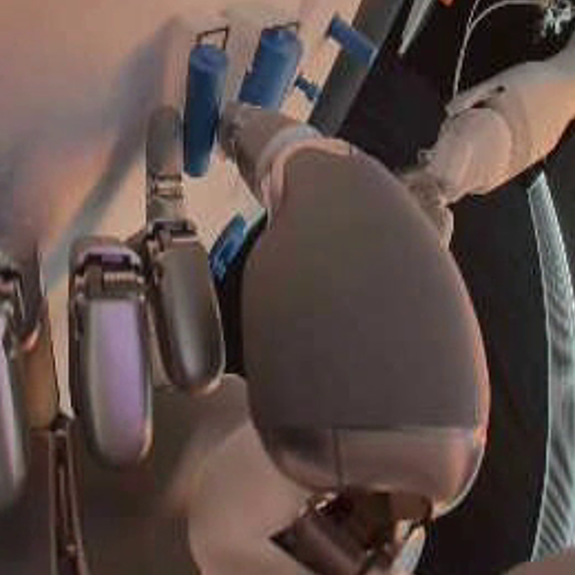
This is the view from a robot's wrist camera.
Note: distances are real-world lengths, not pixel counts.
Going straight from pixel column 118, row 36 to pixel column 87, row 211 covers 6.7 centimetres.
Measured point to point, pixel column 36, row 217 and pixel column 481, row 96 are 50.1 centimetres apart.
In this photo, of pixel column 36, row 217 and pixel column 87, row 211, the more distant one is pixel column 87, row 211.
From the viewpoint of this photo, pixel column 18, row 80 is 4.9 centimetres away.
